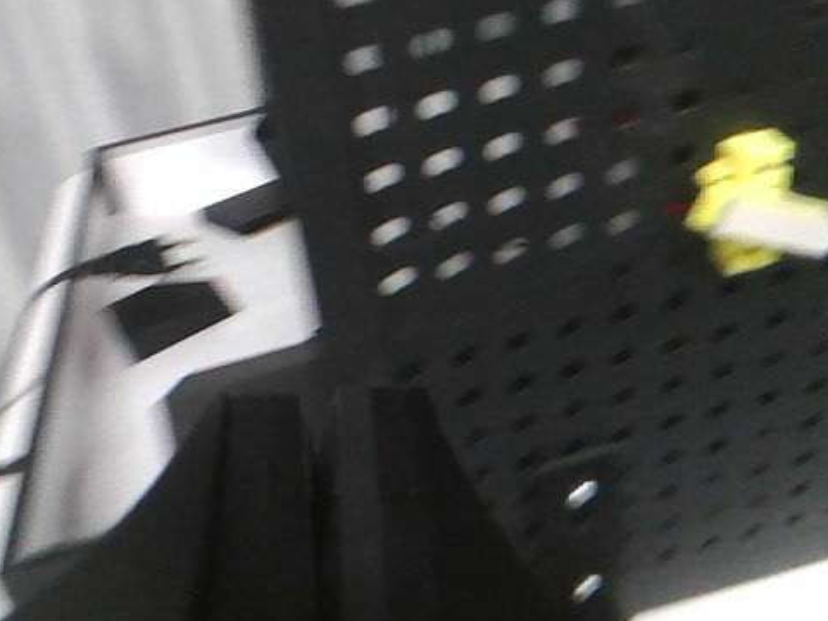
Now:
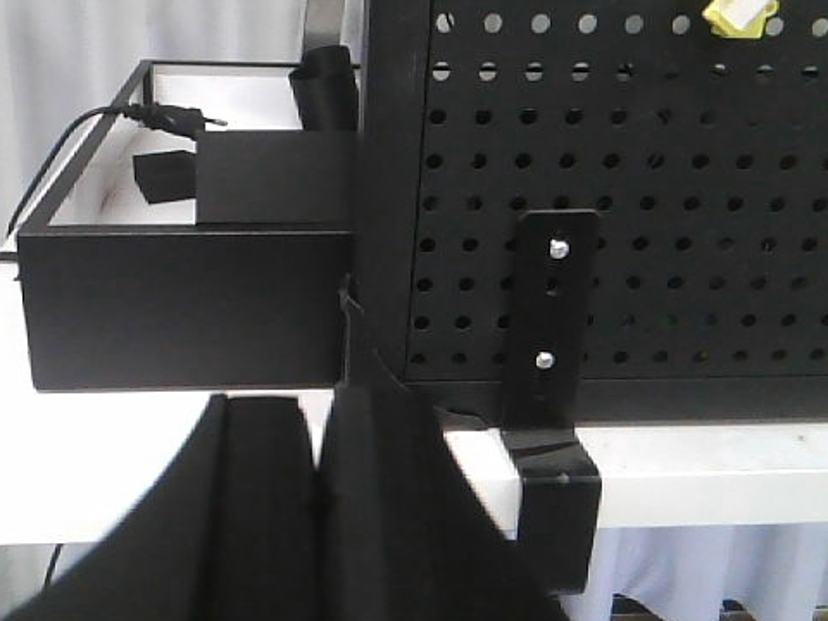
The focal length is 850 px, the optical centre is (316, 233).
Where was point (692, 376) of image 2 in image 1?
[749, 550]
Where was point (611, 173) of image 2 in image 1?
[624, 407]
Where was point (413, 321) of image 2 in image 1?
hidden
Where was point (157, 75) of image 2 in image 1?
[114, 159]
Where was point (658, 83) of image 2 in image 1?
[659, 316]
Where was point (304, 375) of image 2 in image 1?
hidden
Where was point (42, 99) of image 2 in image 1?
[6, 158]
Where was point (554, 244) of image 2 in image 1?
[575, 492]
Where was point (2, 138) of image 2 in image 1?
out of view
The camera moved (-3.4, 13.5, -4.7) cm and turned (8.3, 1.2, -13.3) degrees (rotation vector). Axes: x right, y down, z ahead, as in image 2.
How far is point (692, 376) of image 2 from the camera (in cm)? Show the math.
Same point in image 1: (749, 550)
Lens distortion: small
Corrected for the turn = (749, 550) rotated by (-8.3, -1.2, 13.3) degrees = (655, 793)
Parallax in y = 793 - 376 = 417 px
Pixels from centre = 793 - 233 = 560 px
Depth = (focal length * move down - pixels from centre * move ahead) / parallax = (850 * 13.5 - 560 * (-4.7)) / 417 = (11475 - (-2632)) / 417 = 14107 / 417 = 33.8 cm
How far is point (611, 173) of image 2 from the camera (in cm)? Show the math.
Same point in image 1: (624, 407)
Lens distortion: small
Corrected for the turn = (624, 407) rotated by (-8.3, -1.2, 13.3) degrees = (554, 606)
Parallax in y = 606 - 173 = 433 px
Pixels from centre = 606 - 233 = 373 px
Depth = (focal length * move down - pixels from centre * move ahead) / parallax = (850 * 13.5 - 373 * (-4.7)) / 433 = (11475 - (-1753.1)) / 433 = 13228.1 / 433 = 30.5 cm
